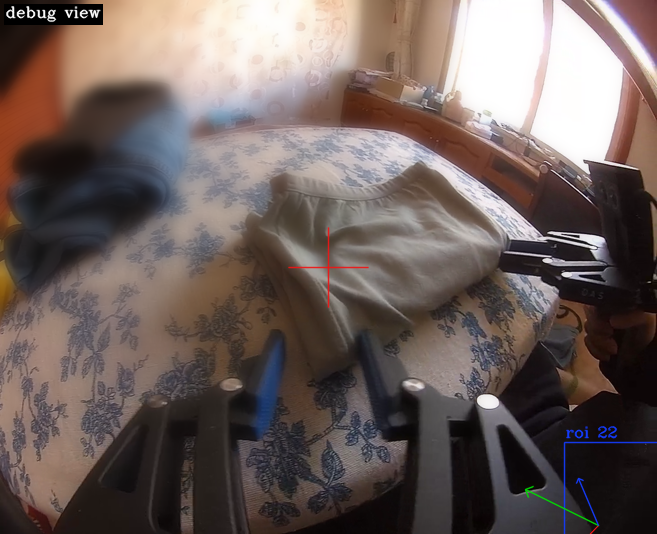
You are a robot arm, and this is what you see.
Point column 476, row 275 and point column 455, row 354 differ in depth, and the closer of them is point column 455, row 354.
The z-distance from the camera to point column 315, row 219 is 16.3 cm.
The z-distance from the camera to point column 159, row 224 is 18.6 cm.
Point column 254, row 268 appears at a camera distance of 16.4 cm.
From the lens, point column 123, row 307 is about 12.6 cm away.
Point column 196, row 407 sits 6.7 cm from the camera.
